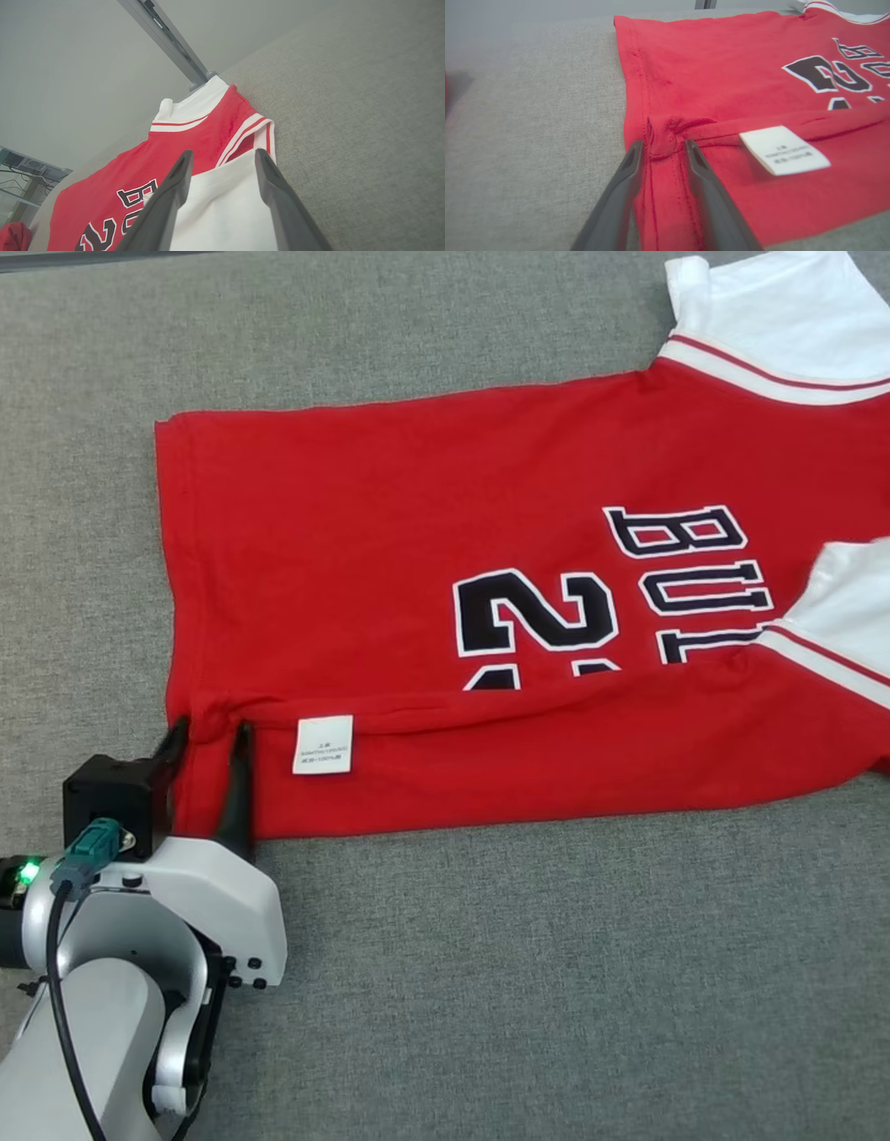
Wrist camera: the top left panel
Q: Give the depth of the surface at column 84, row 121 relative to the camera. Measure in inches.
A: 27.1 inches.
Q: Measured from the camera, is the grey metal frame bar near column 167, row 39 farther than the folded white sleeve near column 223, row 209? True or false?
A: True.
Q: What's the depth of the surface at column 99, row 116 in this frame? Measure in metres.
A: 0.681 metres.
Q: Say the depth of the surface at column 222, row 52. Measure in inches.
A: 21.2 inches.
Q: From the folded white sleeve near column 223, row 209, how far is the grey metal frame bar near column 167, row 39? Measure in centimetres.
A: 45.3 centimetres.
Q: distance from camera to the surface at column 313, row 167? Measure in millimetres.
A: 132 millimetres.
